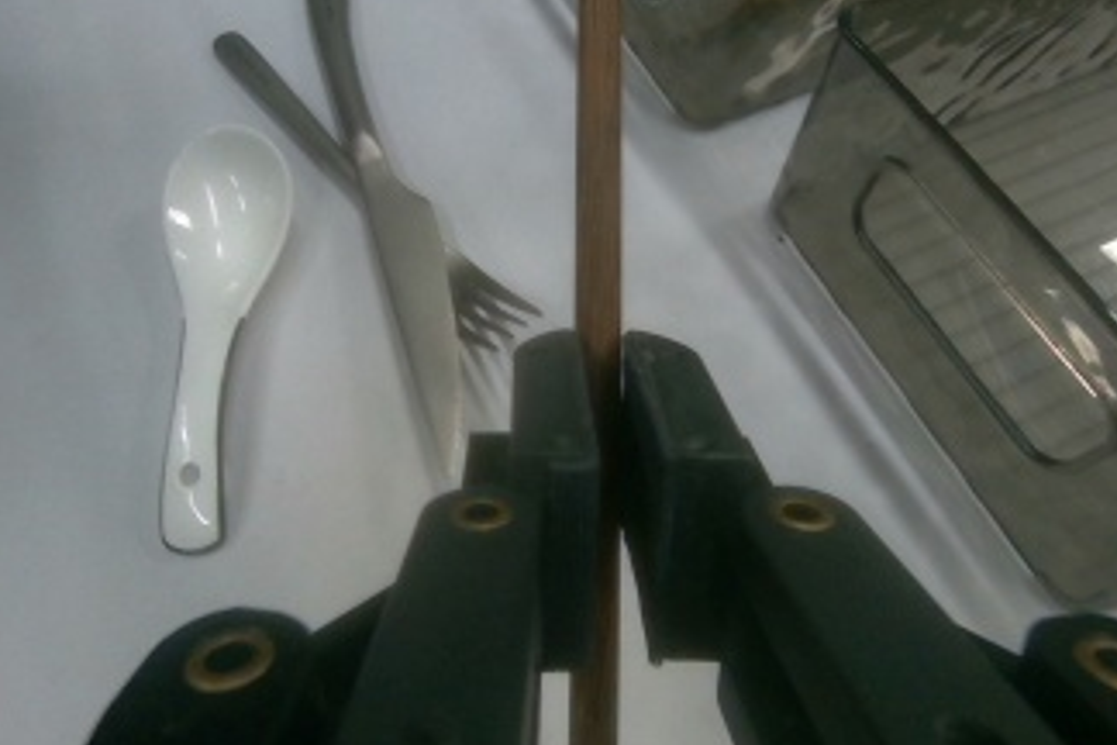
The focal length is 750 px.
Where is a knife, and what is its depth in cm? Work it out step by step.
Location: (398, 212)
Endpoints: (371, 225), (431, 208)
Span in pixels = √((431 - 371)² + (225 - 208)²) = 62 px
Real span ≈ 2.0 cm
Distance = focal length × real span / span in pixels = 750 × 2.0 / 62 = 24.2 cm
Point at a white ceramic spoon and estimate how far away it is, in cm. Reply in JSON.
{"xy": [225, 191], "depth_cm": 24.2}
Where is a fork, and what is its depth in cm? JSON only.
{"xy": [491, 308], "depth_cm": 23.8}
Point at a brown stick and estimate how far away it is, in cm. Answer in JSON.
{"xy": [598, 305], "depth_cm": 9.3}
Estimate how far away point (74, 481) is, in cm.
21.5
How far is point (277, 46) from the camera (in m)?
0.29
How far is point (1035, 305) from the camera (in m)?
0.16
